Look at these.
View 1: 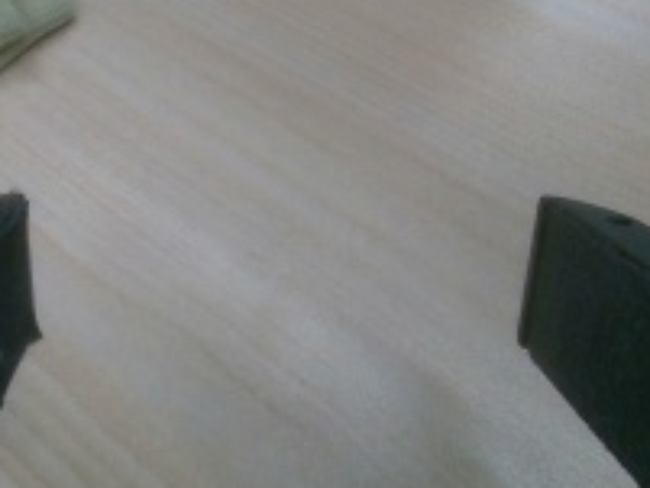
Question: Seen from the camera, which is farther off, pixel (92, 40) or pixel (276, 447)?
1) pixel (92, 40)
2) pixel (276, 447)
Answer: 1

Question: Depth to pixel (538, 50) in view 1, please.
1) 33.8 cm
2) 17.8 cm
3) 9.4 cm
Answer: 2

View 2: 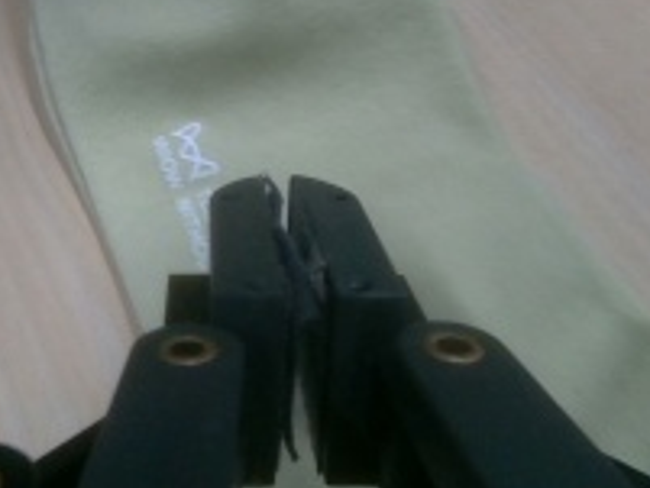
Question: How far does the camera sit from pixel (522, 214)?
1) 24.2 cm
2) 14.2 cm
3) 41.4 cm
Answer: 2

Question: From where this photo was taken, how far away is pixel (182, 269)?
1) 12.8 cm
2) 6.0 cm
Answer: 1

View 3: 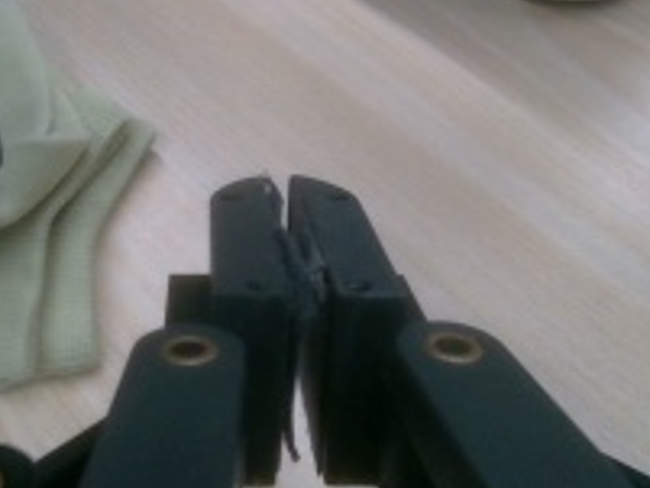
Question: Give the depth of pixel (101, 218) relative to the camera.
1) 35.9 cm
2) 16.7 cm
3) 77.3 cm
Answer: 2

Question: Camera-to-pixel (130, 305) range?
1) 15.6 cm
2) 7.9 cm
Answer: 1

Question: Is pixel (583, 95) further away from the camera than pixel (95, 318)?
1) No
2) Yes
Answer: 2

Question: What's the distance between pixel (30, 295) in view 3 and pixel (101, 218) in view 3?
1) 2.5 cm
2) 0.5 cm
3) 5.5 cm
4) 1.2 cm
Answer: 1

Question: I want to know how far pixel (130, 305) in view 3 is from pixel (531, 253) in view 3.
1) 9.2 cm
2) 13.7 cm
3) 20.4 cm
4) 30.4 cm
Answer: 1

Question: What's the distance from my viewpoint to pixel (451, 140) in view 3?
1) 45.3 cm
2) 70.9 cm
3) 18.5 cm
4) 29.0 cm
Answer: 3

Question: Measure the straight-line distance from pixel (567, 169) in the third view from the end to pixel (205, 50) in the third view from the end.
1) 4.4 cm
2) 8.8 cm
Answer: 2

